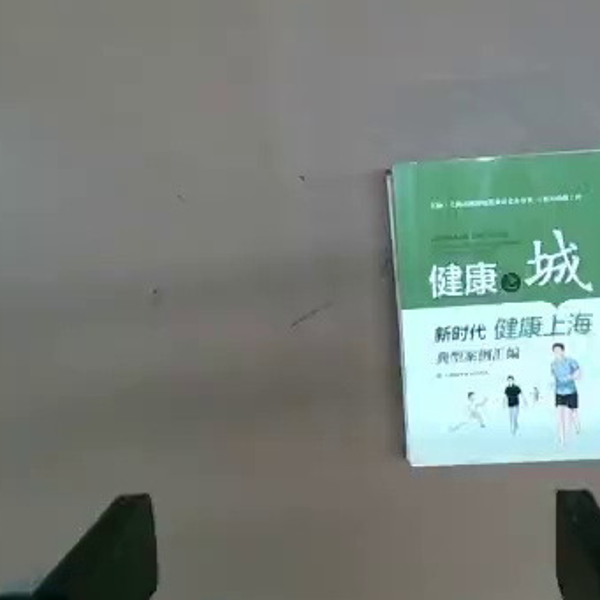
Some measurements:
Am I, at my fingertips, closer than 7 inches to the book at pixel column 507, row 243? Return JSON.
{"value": false}
